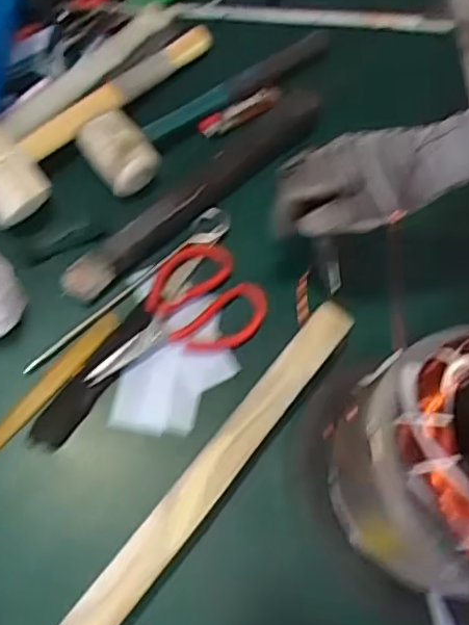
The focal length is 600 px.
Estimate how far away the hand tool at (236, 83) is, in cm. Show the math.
Opposite edges: (148, 139), (328, 39)
Physical size across the line of sight ~ 21.1 cm
Size in pixels = sqrt((328 - 148)**2 + (139 - 39)**2) = 206 px
Depth = focal length * physical size / size in pixels = 600 * 21.1 / 206 = 61.5 cm
